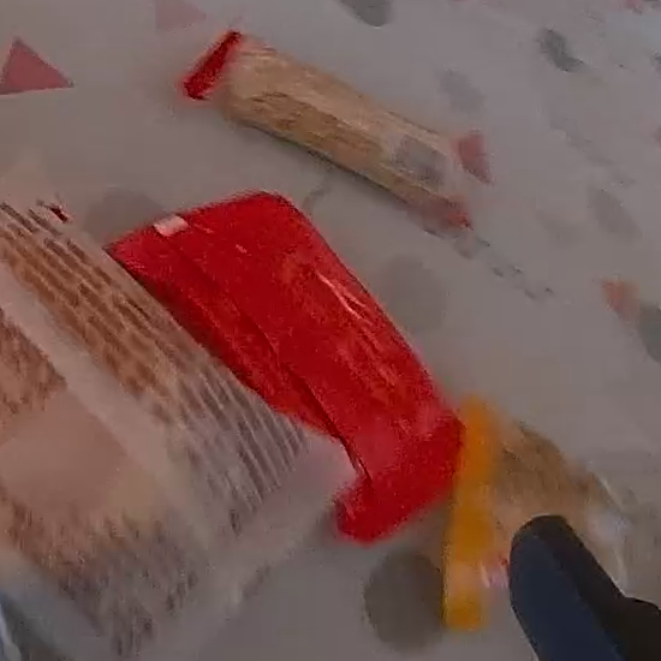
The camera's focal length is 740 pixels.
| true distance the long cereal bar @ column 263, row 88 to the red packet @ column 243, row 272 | 6.9 centimeters. |
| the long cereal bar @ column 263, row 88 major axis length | 10.3 centimeters. |
